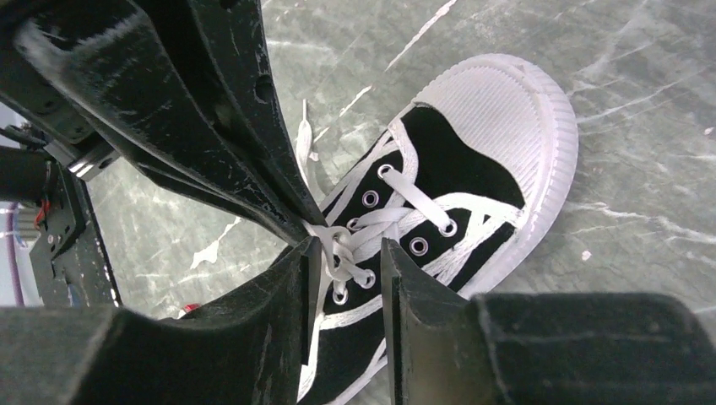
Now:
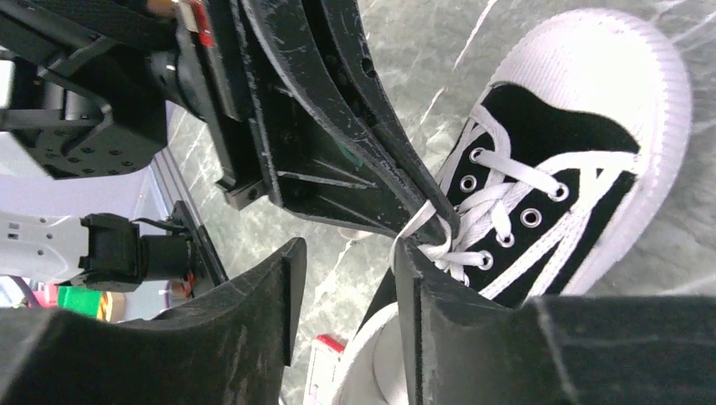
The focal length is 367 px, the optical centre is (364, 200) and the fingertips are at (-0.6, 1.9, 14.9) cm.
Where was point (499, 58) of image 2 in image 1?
[430, 76]
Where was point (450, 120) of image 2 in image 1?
[369, 123]
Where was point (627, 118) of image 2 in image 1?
[521, 174]
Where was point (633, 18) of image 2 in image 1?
[550, 82]
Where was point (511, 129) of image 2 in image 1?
[422, 153]
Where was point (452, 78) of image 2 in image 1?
[382, 80]
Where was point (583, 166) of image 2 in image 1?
[475, 209]
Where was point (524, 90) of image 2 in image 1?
[443, 118]
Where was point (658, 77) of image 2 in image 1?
[554, 144]
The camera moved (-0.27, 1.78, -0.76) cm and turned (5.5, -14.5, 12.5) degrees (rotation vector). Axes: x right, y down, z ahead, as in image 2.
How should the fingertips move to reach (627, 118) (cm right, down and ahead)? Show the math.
Same point in image 1: (521, 174)
Lens distortion: small
Corrected for the turn = (521, 174) rotated by (-5.5, 14.5, -12.5) degrees = (637, 158)
Parallax in y = 158 - 118 = 40 px
Pixels from centre = 158 - 200 = -42 px
Depth = (focal length · move down - pixels from centre · move ahead) / parallax = (367 · 1.78 - (-42) · (-0.76)) / 40 = (653.26 - 31.92) / 40 = 621.34 / 40 = 15.5 cm
Right of the camera ≈ 11.3 cm
Down from the camera ≈ -3.5 cm
From the fingertips = (right, down, depth) - fingertips = (11.3, -3.5, 15.5) - (-0.6, 1.9, 14.9) = (11.9, -5.4, 0.6) cm
Between the fingers? no
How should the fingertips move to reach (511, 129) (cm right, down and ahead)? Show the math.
Same point in image 1: (422, 153)
Lens distortion: small
Corrected for the turn = (422, 153) rotated by (-5.5, 14.5, -12.5) degrees = (513, 164)
Parallax in y = 164 - 129 = 35 px
Pixels from centre = 164 - 200 = -36 px
Depth = (focal length · move down - pixels from centre · move ahead) / parallax = (367 · 1.78 - (-36) · (-0.76)) / 35 = (653.26 - 27.36) / 35 = 625.9 / 35 = 17.9 cm
Right of the camera = (x - centre x) · depth / focal length = (511 - 364) · 17.9 / 367 = 7.2 cm
Down from the camera = (y - centre y) · depth / focal length = (129 - 200) · 17.9 / 367 = -3.5 cm
From the fingertips = (right, down, depth) - fingertips = (7.2, -3.5, 17.9) - (-0.6, 1.9, 14.9) = (7.8, -5.4, 3.0) cm
Between the fingers? no
